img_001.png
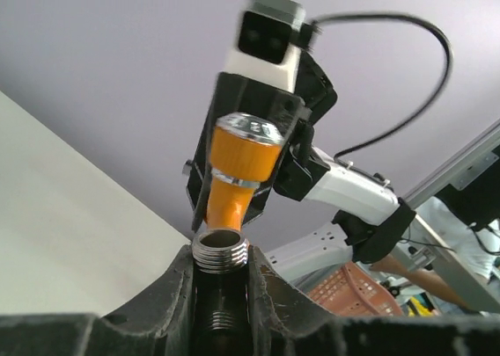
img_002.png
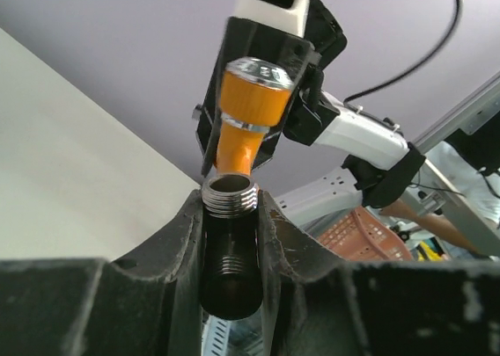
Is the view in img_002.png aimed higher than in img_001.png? no
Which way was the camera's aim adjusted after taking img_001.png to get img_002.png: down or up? down
